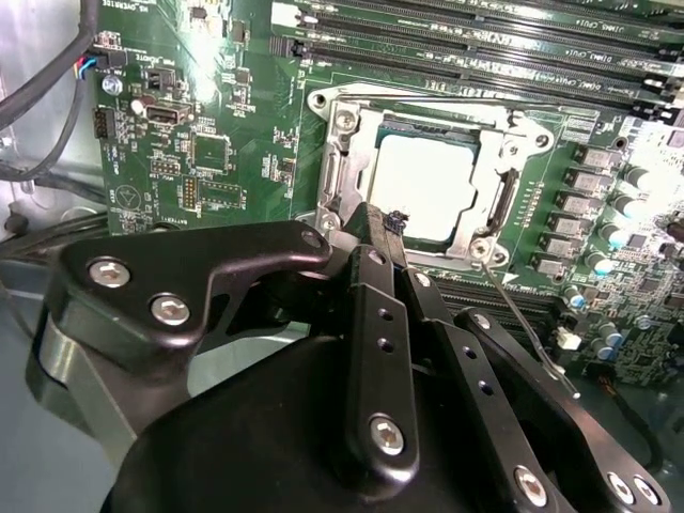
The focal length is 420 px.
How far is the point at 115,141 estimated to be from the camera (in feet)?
0.619

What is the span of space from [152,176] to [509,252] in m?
0.171

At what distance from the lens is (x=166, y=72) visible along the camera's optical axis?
6.78 inches

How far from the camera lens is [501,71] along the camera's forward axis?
0.533 feet

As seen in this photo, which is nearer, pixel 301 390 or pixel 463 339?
pixel 301 390

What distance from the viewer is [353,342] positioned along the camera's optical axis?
8.2cm

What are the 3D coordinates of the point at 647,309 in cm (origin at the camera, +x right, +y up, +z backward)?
(15.3, -2.8, -20.8)

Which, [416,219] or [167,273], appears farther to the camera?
[416,219]

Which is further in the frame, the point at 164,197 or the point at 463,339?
the point at 164,197

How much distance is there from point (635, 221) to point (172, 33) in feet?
0.699

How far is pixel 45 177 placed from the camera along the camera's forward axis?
214mm

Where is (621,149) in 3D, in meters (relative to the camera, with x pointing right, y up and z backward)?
(0.117, 0.044, -0.175)

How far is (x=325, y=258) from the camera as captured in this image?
109 mm

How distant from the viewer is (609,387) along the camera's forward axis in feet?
0.703

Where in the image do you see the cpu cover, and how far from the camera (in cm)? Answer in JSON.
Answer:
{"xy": [502, 138], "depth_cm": 16.9}

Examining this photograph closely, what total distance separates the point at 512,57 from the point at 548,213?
0.070 m

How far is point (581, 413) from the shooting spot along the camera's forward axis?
0.308ft

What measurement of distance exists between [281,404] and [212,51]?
0.151 m
